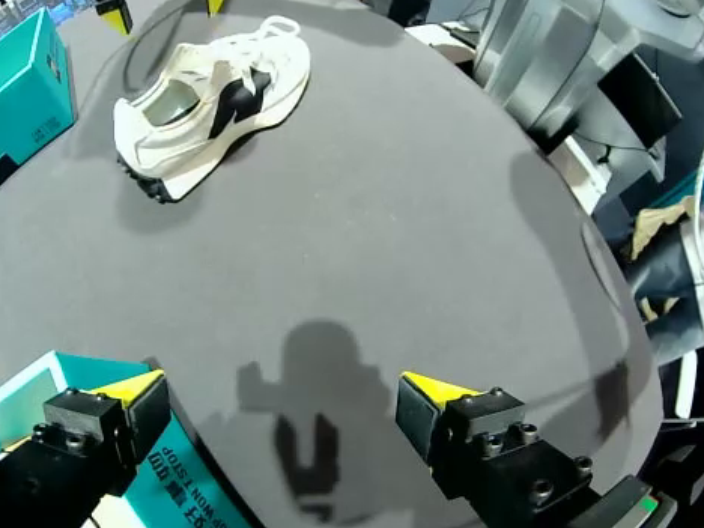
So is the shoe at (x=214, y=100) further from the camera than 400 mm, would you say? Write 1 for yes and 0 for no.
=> 0
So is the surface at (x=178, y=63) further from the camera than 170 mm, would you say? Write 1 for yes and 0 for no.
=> 1
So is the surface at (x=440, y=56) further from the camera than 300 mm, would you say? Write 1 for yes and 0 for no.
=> 1
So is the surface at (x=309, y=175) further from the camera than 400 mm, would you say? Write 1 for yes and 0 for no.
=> 0
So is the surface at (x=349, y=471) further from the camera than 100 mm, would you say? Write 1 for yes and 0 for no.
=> 1
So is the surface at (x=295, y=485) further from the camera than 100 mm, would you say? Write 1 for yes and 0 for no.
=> 1
